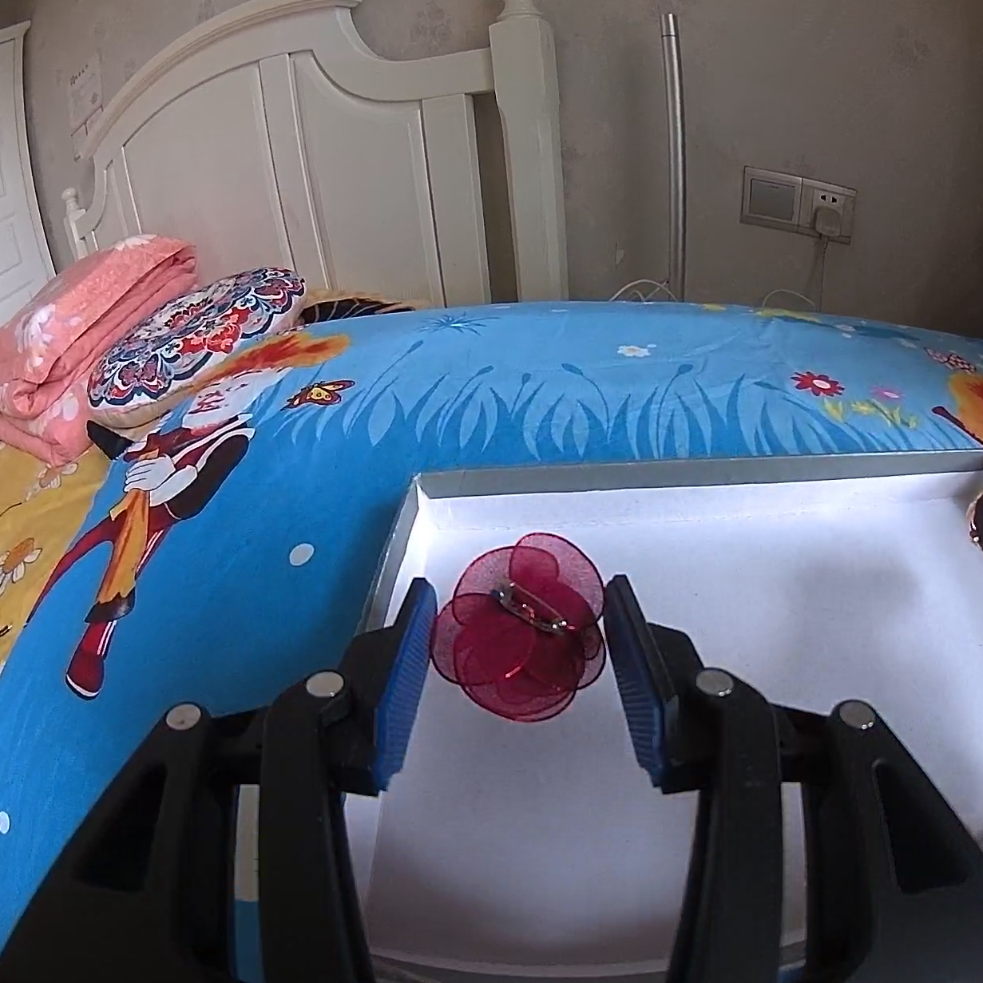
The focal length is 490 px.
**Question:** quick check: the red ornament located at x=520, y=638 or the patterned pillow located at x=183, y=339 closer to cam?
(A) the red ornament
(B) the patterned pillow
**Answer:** A

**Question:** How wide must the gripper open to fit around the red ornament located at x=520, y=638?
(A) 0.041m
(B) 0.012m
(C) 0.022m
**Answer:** A

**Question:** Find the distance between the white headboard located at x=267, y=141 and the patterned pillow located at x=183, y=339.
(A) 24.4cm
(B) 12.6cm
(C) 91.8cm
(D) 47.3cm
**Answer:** D

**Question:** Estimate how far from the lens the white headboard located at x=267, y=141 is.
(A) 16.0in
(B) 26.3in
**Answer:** B

